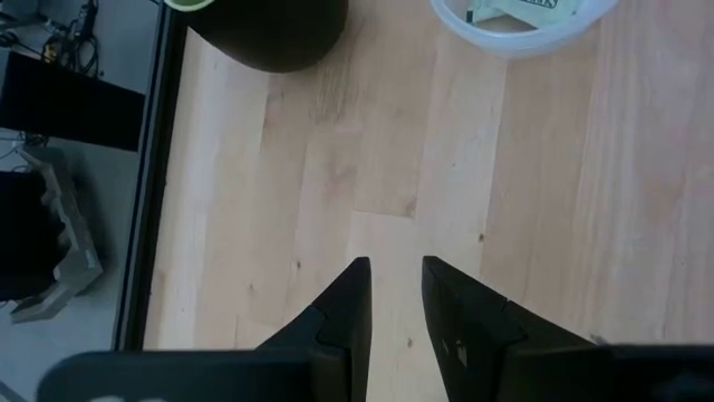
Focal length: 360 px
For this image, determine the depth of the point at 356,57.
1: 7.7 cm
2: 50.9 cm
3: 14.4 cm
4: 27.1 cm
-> 4
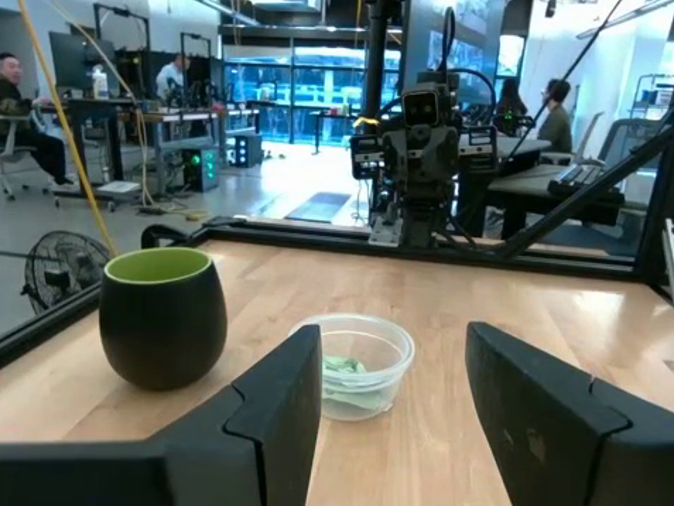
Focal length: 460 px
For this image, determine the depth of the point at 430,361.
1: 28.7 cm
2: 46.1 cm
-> 2
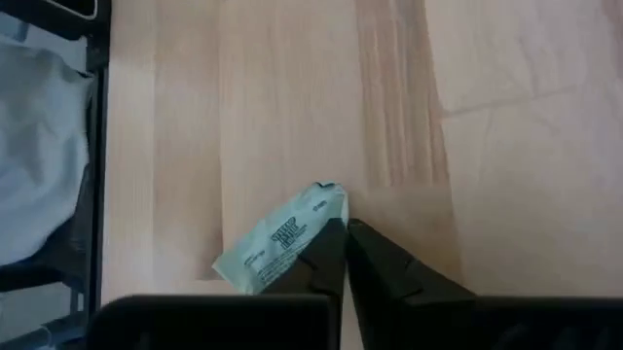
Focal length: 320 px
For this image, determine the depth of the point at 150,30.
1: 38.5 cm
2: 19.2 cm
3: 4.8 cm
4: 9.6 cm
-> 2
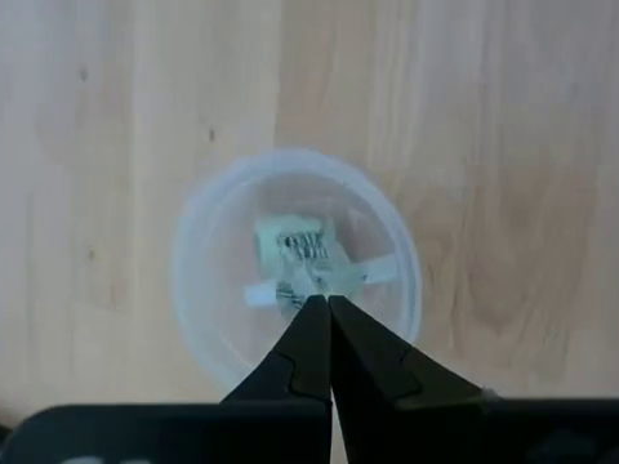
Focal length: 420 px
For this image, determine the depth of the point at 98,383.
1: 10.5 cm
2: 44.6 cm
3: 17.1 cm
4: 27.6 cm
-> 4
